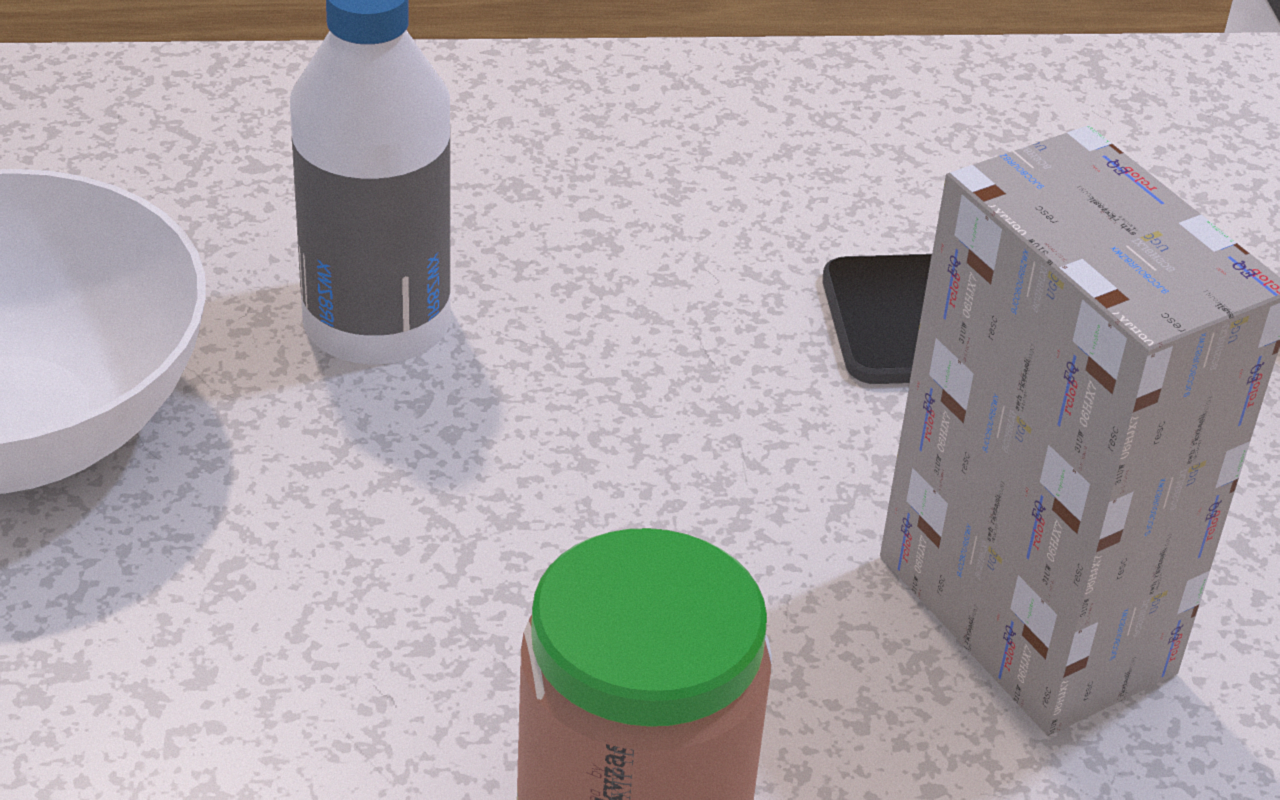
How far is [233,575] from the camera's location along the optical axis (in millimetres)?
825

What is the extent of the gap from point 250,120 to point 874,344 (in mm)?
309

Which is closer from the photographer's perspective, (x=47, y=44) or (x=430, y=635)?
(x=430, y=635)

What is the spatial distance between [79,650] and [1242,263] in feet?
1.35

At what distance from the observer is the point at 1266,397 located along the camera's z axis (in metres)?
0.93

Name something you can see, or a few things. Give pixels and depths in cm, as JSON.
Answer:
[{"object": "bottle", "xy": [372, 188], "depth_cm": 85.8}]

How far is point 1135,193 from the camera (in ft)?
2.39

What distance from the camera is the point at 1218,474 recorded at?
0.74 m

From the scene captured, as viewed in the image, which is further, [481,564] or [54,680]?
[481,564]

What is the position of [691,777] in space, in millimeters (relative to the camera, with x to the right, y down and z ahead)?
(15, 109, 663)

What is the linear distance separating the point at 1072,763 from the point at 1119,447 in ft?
0.45

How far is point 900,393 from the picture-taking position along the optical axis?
0.92 metres

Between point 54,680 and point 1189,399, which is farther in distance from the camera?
point 54,680

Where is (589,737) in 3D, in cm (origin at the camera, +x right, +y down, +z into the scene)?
(-1.4, 9.6, 65.3)

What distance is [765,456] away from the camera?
0.89 meters

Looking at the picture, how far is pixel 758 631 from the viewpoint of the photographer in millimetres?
661

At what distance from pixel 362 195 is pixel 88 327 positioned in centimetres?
13.2

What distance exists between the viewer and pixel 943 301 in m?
0.76
